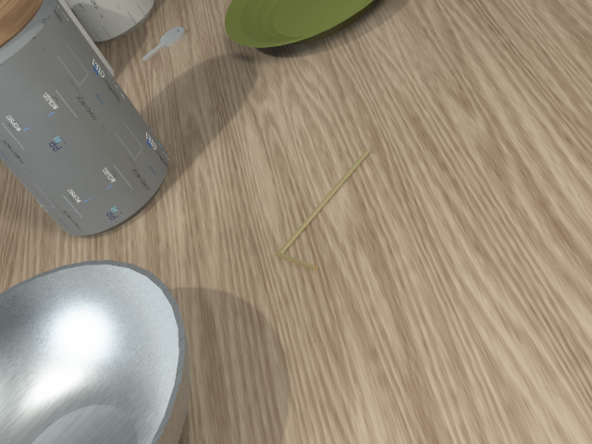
Is it more than 800mm from the camera to the hex key @ (315,213)?
Answer: No.
The point at (138,283) closer than 900mm to the lens?
Answer: Yes.
depth from camera for the point at (561,187)
(in millimetres)
Answer: 434
Work out how far the point at (13,363) is from the camera's viewpoint. (in millimetres)
Answer: 487
